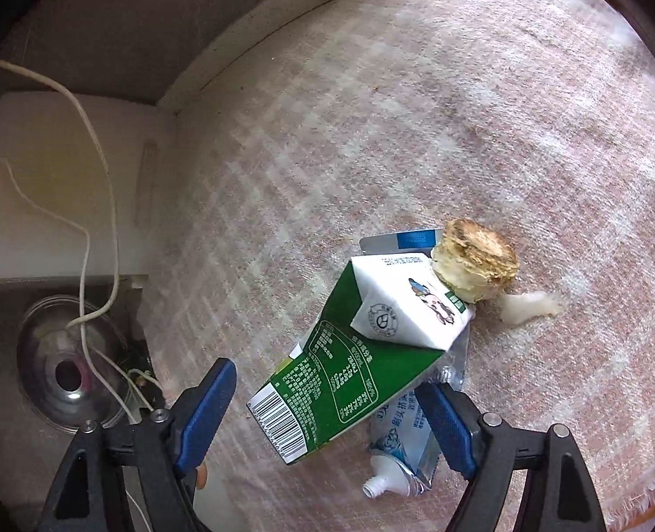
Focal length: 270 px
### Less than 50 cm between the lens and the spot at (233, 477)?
Yes

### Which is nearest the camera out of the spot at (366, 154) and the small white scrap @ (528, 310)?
The small white scrap @ (528, 310)

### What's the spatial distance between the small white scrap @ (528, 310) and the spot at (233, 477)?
~34.2 cm

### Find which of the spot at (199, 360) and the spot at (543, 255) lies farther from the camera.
The spot at (199, 360)

